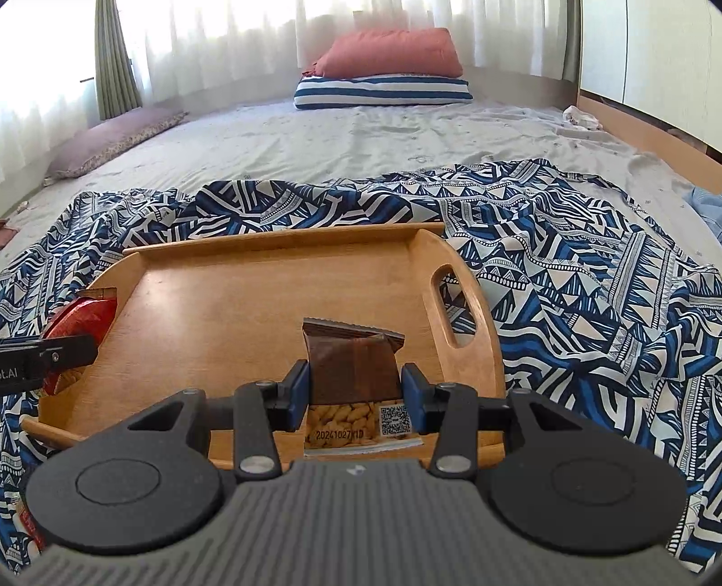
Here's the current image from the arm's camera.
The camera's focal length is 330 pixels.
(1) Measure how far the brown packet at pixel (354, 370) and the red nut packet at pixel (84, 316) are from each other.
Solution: 17.5 cm.
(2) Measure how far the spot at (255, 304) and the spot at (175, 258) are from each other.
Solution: 14.2 cm.
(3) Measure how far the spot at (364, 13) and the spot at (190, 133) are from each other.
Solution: 93.4 cm.
